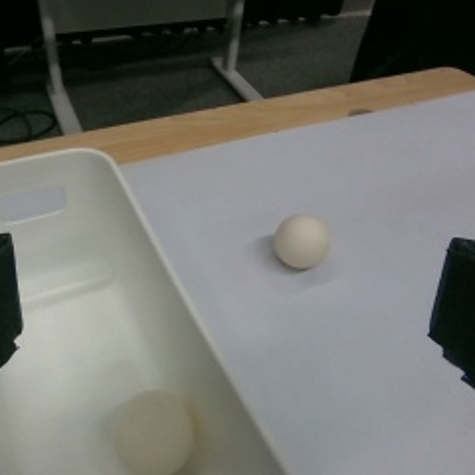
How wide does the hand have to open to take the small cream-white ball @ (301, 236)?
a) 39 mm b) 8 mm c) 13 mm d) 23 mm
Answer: a)
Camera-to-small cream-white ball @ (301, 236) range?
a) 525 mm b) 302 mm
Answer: b)
